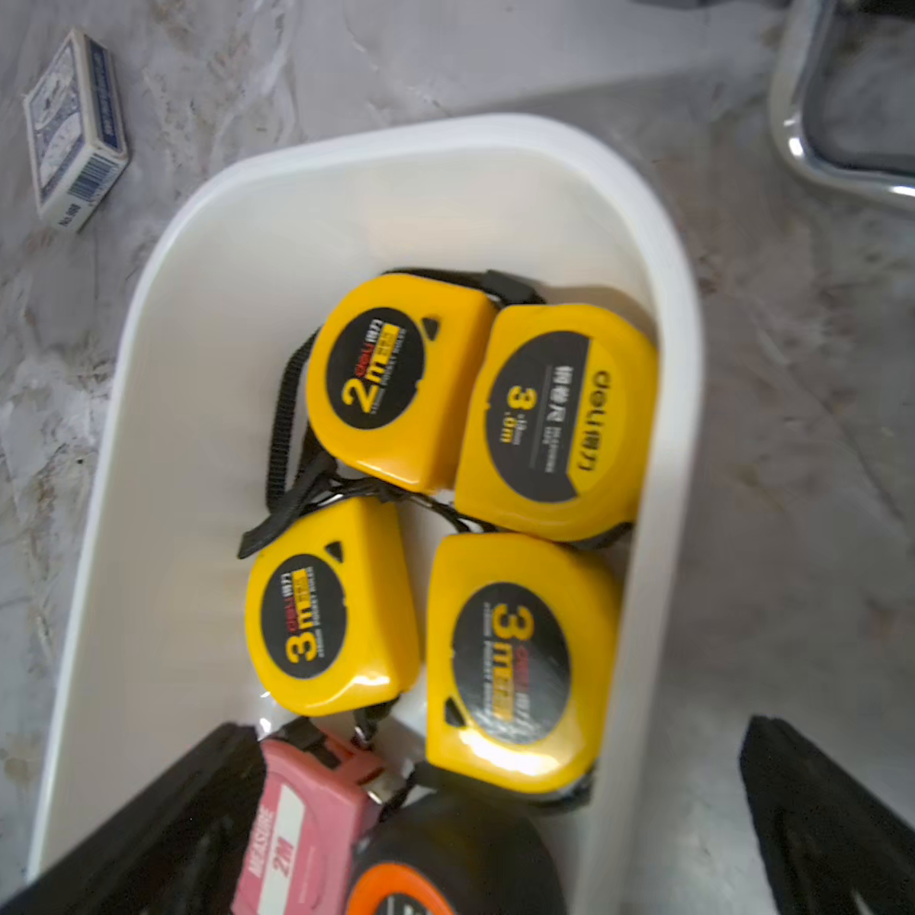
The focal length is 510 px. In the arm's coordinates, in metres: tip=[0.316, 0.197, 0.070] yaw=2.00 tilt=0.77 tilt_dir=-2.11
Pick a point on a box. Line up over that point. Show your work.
Box: at (70, 106)
Spot straight below the gripper: (561, 708)
Gap right in the image ≈ -0.298 m
Gap up in the image ≈ 0.262 m
Image right, in the arm's axes = (cos(yaw), sin(yaw)) = (cos(2.00), sin(2.00)) = (-0.416, 0.909)
Image up, in the arm's axes = (-sin(yaw), cos(yaw)) = (-0.909, -0.416)
Move = gap right * image right + gap up * image up = -0.298 * (-0.416, 0.909) + 0.262 * (-0.909, -0.416) = (-0.114, -0.380) m
New position = tip + move = (0.316, 0.197) + (-0.114, -0.380) = (0.202, -0.183) m
Distance to move = sqrt((-0.114)^2 + (-0.380)^2) = 0.397 m
Lined up before the move (within 0.02 m)? 0.397 >= 0.02, so no
